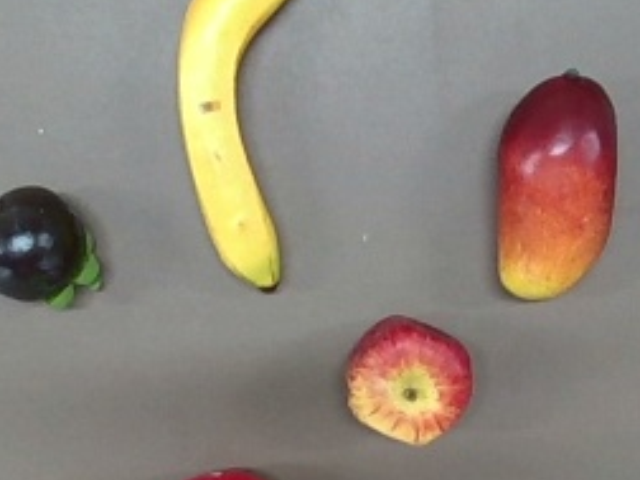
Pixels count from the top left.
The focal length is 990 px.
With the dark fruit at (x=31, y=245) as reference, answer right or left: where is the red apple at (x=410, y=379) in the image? right
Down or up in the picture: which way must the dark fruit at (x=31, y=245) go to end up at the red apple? down
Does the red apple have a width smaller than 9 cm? yes
